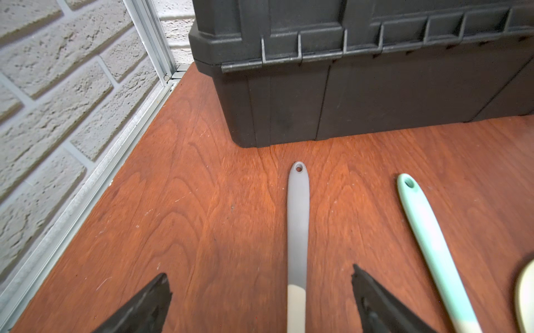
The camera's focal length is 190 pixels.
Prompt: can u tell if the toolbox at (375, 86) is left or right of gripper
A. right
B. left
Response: A.

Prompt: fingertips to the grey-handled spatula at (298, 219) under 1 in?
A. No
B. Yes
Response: A.

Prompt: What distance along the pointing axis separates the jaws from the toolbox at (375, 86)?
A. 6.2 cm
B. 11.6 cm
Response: B.

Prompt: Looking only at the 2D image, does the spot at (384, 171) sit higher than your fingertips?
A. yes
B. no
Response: A.

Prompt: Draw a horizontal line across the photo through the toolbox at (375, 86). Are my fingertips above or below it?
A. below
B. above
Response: A.

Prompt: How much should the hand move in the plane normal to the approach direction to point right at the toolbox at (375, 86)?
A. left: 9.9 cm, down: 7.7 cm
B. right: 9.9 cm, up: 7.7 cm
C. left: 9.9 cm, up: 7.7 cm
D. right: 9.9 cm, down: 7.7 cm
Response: B.

